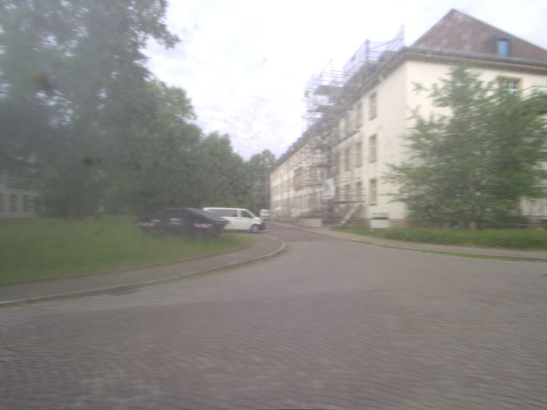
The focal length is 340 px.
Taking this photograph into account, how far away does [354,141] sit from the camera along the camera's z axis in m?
32.0

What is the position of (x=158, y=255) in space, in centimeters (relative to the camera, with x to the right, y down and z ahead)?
(-358, 152, 1074)

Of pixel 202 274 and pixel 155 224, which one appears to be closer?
pixel 202 274

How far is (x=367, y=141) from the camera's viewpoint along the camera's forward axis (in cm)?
2909

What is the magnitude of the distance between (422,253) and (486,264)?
11.2 ft

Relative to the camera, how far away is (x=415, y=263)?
990 centimetres

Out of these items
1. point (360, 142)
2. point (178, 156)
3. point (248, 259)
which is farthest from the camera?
point (178, 156)

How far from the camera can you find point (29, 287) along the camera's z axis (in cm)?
752

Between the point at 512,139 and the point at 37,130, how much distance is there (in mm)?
30663

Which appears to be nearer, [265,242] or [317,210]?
[265,242]

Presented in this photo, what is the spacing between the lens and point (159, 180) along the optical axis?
131ft

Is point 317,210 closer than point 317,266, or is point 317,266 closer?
point 317,266

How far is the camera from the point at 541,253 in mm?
12254

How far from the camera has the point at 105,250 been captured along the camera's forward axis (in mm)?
10198

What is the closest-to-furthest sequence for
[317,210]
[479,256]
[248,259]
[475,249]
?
1. [248,259]
2. [479,256]
3. [475,249]
4. [317,210]

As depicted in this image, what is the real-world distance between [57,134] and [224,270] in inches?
999

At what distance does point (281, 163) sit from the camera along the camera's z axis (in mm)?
71792

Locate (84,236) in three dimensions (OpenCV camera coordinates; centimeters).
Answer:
(-608, 98, 1124)

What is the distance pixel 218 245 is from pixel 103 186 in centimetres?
1932

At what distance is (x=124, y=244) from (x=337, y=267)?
23.7 feet

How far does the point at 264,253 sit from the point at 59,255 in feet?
21.6

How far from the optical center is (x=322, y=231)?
28210mm

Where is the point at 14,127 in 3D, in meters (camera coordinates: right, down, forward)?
(-18.31, -5.26, 25.17)
